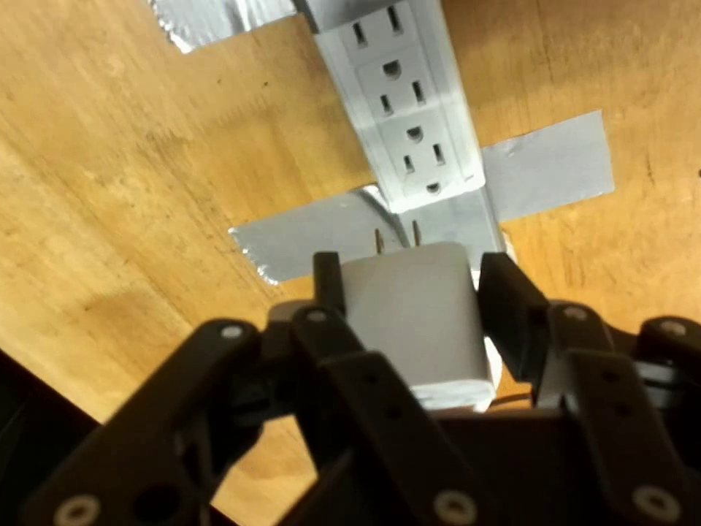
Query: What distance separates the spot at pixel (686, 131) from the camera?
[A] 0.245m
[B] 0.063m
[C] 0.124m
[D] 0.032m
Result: [A]
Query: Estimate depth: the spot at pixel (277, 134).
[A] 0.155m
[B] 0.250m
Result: [B]
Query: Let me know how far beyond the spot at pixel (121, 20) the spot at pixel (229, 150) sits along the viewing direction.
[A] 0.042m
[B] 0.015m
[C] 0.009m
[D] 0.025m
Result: [A]
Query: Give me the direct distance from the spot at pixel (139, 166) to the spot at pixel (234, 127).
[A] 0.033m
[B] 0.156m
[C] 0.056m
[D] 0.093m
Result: [C]
